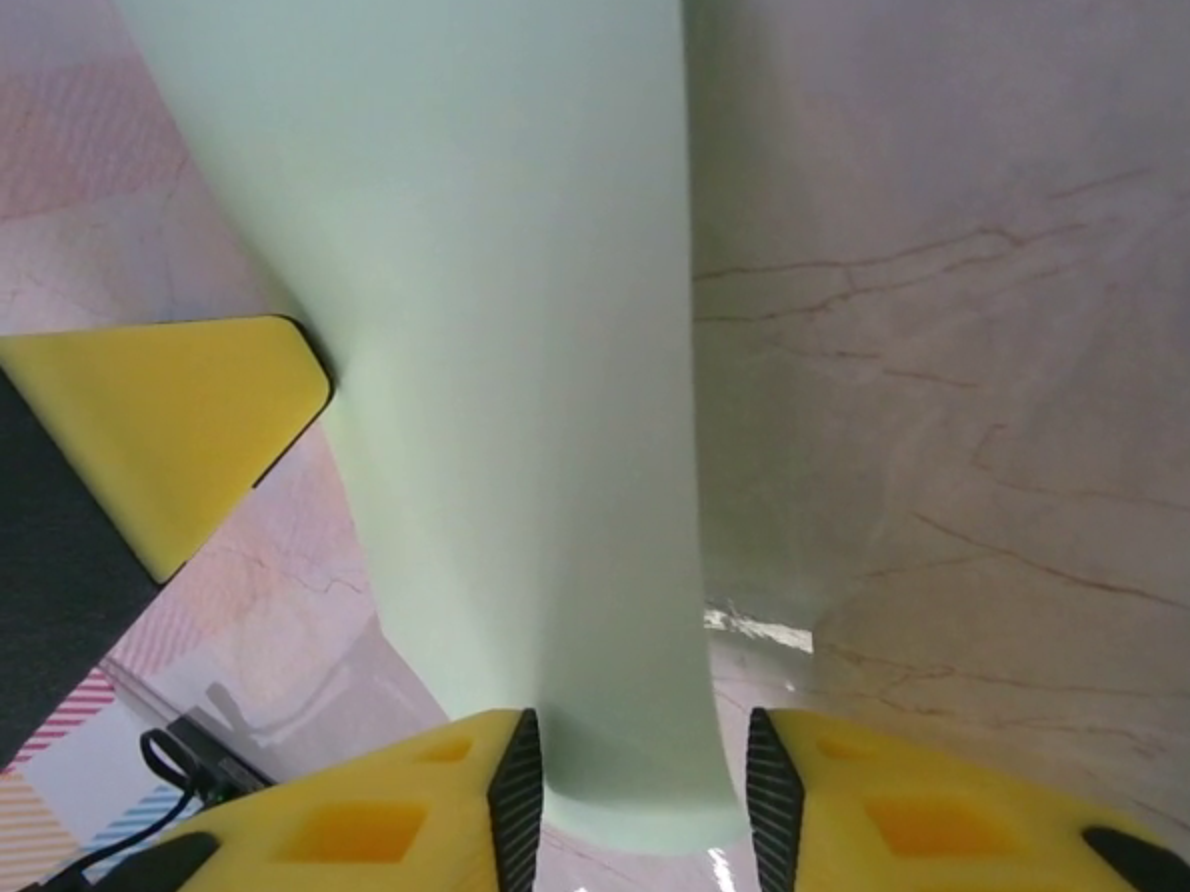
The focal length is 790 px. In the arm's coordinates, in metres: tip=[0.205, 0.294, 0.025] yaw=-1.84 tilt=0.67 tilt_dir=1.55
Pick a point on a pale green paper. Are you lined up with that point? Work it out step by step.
Pale green paper: at (447, 147)
Going straight down, the gripper lands at: (714, 664)
Offset right in the picture ~ -0.037 m
Offset up in the picture ~ 0.061 m
Picture right, in the arm's axes = (cos(yaw), sin(yaw)) = (cos(-1.84), sin(-1.84)) = (-0.266, -0.964)
Picture up, in the arm's axes = (-sin(yaw), cos(yaw)) = (0.964, -0.266)
Move = offset right * picture right + offset up * picture up = -0.037 * (-0.266, -0.964) + 0.061 * (0.964, -0.266) = (0.069, 0.019) m
New position = tip + move = (0.205, 0.294) + (0.069, 0.019) = (0.274, 0.313) m
Length of the move = sqrt(0.069**2 + 0.019**2) = 0.072 m
Lined up (within 0.02 m)? 0.072 >= 0.02, so no
